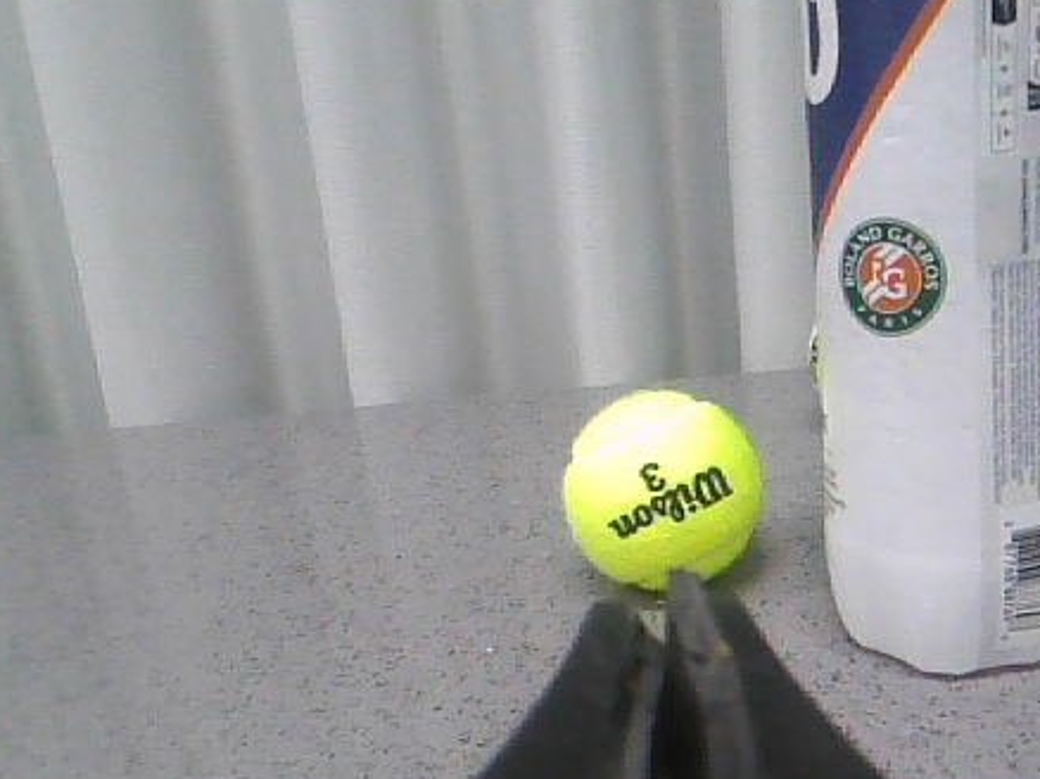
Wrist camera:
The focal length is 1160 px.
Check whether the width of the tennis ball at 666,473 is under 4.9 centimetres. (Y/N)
N
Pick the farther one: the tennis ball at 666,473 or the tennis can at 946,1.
the tennis ball
